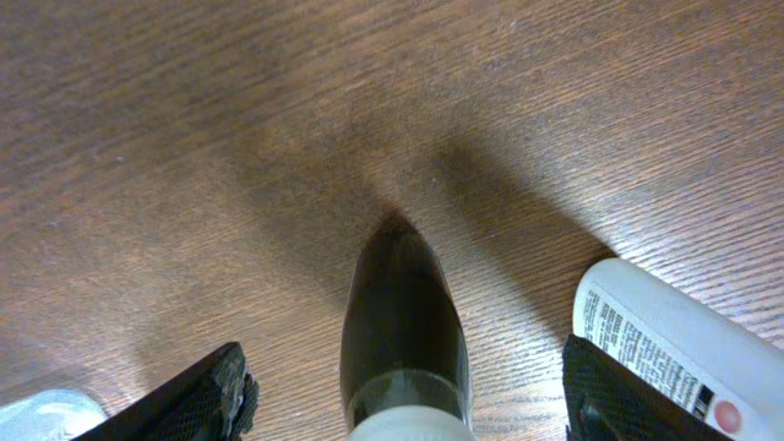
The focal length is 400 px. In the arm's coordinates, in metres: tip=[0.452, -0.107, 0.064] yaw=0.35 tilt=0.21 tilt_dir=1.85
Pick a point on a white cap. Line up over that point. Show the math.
White cap: pixel (407, 423)
Spot straight below the gripper: (387, 364)
Offset right in the picture ≈ 0.004 m
Offset up in the picture ≈ 0.004 m
Picture right, in the arm's axes = (cos(yaw), sin(yaw)) = (cos(0.35), sin(0.35)) = (0.939, 0.343)
Picture up, in the arm's axes = (-sin(yaw), cos(yaw)) = (-0.343, 0.939)
Move = offset right · picture right + offset up · picture up = 0.004 · (0.939, 0.343) + 0.004 · (-0.343, 0.939) = (0.002, 0.005) m
New position = tip + move = (0.452, -0.107) + (0.002, 0.005) = (0.454, -0.102) m
Distance to move = √(0.002² + 0.005²) = 0.005 m
Already lined up (within 0.02 m)? 0.005 < 0.02, so yes
